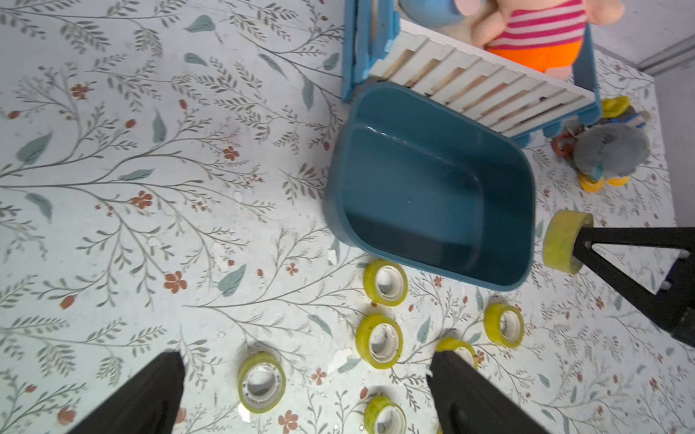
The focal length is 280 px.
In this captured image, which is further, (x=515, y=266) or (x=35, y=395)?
(x=515, y=266)

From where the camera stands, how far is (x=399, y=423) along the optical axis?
0.30 meters

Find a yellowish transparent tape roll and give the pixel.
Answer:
(564, 241)

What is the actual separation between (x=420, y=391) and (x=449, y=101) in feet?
1.09

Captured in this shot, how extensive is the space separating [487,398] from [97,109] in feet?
1.07

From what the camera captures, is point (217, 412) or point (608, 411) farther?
point (608, 411)

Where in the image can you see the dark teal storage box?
(429, 261)

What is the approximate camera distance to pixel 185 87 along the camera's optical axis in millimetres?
254

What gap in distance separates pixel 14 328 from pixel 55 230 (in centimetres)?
7.3

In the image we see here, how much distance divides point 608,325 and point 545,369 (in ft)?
0.55

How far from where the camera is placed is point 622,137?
46.4 cm

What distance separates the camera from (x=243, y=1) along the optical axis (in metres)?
0.29

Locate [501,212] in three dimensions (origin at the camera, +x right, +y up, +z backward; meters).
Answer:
(0.197, 0.006, -0.385)

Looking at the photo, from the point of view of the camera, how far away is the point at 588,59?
386 mm

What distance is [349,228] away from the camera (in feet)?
0.82

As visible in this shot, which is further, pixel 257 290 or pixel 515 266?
pixel 515 266

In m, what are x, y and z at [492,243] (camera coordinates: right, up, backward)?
(0.185, -0.032, -0.385)

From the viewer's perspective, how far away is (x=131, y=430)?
0.06 meters

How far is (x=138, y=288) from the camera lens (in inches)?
8.67
